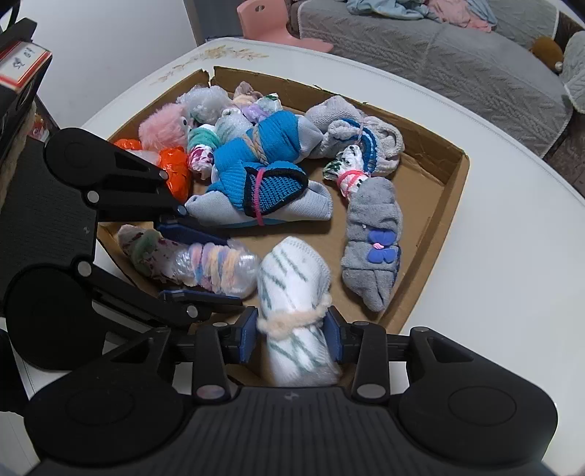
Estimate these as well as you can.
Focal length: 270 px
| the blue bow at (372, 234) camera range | 15.3cm |
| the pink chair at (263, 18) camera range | 78.5cm |
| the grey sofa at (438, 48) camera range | 64.3cm |
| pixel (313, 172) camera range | 23.6cm |
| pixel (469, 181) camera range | 22.5cm |
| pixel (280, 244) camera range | 14.8cm |
